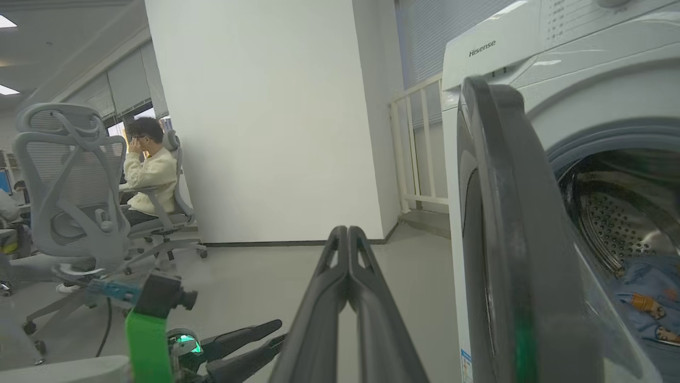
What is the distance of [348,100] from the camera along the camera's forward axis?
5.145 ft

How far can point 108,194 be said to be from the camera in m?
1.204

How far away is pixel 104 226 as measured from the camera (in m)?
1.227

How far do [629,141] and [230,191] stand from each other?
210.0 centimetres

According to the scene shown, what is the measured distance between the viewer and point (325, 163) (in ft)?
5.624

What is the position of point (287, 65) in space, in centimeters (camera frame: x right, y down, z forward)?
(-32.9, -79.3, 162.6)

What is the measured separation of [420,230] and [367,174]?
523 millimetres

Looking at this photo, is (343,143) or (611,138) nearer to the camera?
(611,138)

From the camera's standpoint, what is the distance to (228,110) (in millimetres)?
1851

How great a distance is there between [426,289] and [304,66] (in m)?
1.411

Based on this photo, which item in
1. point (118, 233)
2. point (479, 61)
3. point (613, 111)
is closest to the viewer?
point (613, 111)

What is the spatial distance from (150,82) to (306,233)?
91.53 inches

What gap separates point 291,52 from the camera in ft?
5.245

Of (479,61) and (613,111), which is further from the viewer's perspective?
(479,61)

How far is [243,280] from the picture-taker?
1.473 metres

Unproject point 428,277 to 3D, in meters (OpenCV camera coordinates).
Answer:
(0.395, 0.384, 1.145)

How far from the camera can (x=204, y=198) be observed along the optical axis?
211.7 centimetres

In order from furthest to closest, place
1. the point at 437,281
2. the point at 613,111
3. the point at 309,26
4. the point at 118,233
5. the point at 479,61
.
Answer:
the point at 309,26 > the point at 118,233 > the point at 437,281 > the point at 479,61 > the point at 613,111

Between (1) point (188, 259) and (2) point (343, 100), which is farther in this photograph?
(1) point (188, 259)

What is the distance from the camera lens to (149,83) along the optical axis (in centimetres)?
260.2

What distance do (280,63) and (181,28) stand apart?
0.851m

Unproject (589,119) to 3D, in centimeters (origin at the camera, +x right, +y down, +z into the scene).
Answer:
(28.6, -8.2, 28.5)

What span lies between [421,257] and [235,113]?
1553 mm
